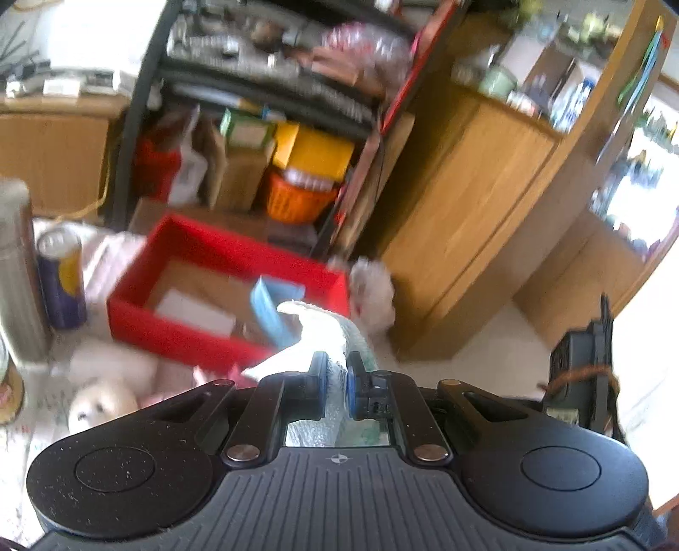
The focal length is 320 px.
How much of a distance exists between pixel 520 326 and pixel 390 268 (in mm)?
1129

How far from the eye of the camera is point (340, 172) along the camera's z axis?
83.3cm

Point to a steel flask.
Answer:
(17, 271)

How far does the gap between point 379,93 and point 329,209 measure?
424mm

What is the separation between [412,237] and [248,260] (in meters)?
0.606

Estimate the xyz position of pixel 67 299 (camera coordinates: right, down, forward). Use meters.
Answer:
(-0.281, 0.014, 0.238)

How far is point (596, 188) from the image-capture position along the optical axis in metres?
0.637

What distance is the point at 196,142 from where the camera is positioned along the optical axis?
716 mm

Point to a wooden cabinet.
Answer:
(467, 204)

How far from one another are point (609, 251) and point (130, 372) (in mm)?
2021

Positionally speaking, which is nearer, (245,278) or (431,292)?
(245,278)

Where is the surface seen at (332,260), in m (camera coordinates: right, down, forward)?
(-0.018, -0.072, 0.889)

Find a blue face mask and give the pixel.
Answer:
(272, 310)

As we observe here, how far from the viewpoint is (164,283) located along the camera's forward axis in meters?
0.392

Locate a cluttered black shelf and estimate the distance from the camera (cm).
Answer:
[140,106], 46.1 cm

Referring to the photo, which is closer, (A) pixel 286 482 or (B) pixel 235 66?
(A) pixel 286 482

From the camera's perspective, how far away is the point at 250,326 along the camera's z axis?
16.27 inches

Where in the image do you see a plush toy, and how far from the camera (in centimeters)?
(102,399), 19.6 centimeters

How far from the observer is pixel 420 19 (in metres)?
0.675

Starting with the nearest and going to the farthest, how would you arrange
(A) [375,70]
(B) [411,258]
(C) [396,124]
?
(A) [375,70] < (C) [396,124] < (B) [411,258]

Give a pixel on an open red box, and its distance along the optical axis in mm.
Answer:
[178, 335], 293 mm

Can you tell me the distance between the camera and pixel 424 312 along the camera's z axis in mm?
865

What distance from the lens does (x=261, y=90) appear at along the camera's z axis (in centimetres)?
54.9
